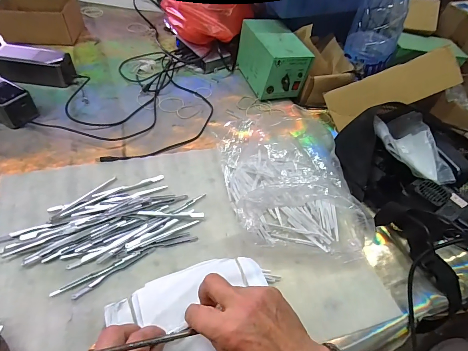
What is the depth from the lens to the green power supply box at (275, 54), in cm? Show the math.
Edge pixels: (273, 19), (273, 99)
Actual size across the line of sight ~ 17.1 cm
Size in the image = 99 - 19 = 80 px
Focal length ~ 300 px
Distance from the camera = focal length * actual size / size in the image = 300 * 17.1 / 80 = 64.1 cm
